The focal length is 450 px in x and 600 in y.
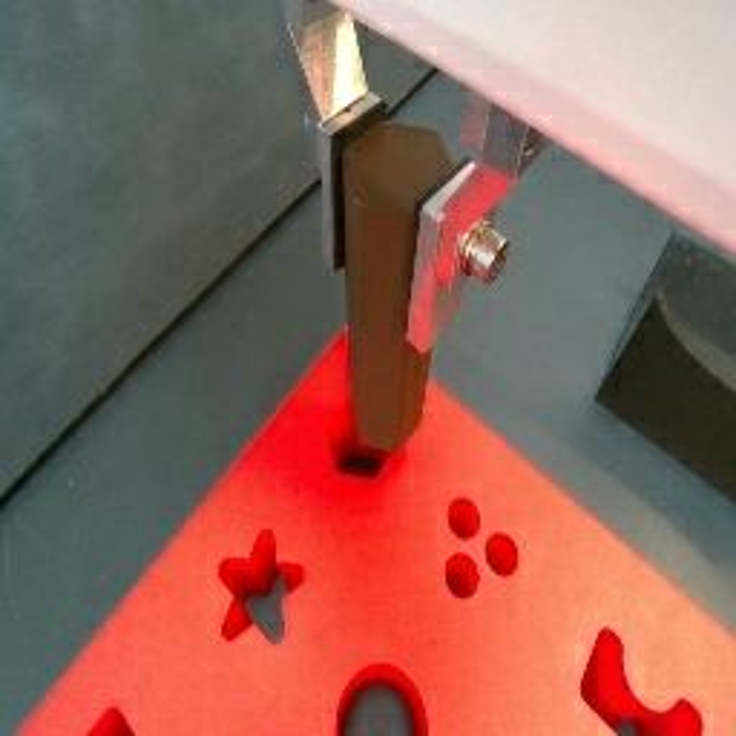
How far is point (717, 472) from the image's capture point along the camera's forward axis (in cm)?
25.9

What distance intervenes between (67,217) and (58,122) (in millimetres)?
42

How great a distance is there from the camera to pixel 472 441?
22.5 centimetres

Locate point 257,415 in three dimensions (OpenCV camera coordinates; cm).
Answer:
(-6.5, 2.1, 28.8)

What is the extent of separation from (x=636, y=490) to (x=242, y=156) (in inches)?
12.49

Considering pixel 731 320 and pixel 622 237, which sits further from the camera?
pixel 622 237

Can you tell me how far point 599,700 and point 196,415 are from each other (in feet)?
0.81

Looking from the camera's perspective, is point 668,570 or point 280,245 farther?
point 280,245

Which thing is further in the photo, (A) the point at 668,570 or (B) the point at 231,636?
(A) the point at 668,570

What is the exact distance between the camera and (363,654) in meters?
0.18

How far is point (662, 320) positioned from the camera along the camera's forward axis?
0.23 meters

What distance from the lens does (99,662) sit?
0.595 feet

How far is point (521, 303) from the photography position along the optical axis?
0.33 metres

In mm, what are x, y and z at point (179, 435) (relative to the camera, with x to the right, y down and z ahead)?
(-113, 30, 282)

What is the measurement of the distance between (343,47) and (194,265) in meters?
0.23

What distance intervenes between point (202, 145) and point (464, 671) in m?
0.30

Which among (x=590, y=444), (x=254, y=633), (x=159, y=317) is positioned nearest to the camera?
(x=254, y=633)

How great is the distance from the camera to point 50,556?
25.0 cm

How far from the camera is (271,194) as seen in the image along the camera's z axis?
14.14 inches

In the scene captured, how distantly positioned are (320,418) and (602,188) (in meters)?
0.31

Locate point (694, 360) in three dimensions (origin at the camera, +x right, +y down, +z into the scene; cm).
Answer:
(17.6, -0.4, 23.4)

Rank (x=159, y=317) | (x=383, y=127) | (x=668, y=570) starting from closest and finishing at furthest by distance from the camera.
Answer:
(x=383, y=127)
(x=668, y=570)
(x=159, y=317)

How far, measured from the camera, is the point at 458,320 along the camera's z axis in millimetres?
322
